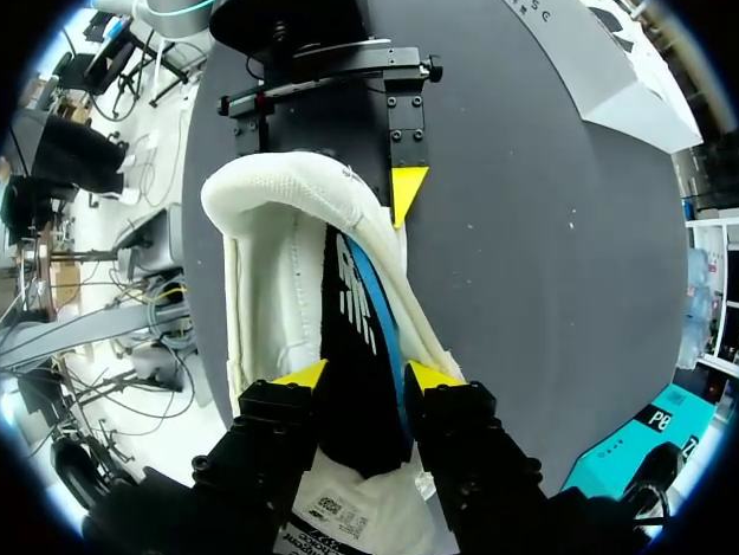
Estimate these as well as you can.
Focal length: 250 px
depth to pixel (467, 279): 16.9 cm
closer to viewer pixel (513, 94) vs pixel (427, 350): Pixel (427, 350)
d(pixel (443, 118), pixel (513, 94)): 8.5 cm
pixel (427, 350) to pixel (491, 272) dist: 9.4 cm
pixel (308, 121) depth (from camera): 16.9 cm
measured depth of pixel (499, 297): 16.8 cm
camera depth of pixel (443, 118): 16.1 cm
